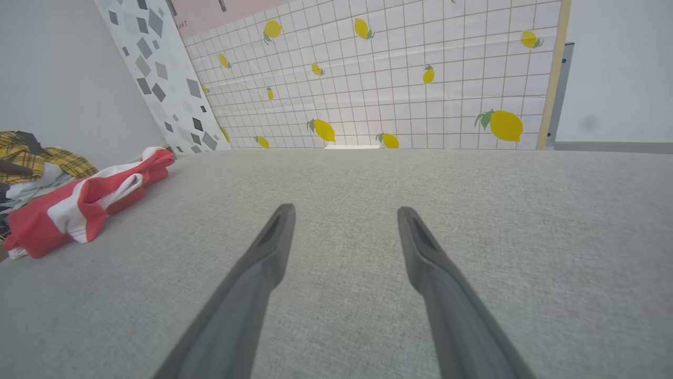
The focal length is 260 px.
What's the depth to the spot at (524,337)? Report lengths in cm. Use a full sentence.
Relative to the camera, the spot at (524,337) sits at a depth of 12.7 centimeters.

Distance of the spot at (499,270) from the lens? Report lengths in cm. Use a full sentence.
The spot at (499,270) is at a depth of 16.1 centimeters.

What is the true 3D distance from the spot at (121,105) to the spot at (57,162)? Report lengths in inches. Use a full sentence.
As the crow flies, the spot at (121,105) to the spot at (57,162) is 26.7 inches.

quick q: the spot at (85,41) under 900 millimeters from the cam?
No.

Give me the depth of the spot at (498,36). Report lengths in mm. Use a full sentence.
In camera coordinates, the spot at (498,36) has a depth of 608 millimeters.

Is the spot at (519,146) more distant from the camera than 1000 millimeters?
No.

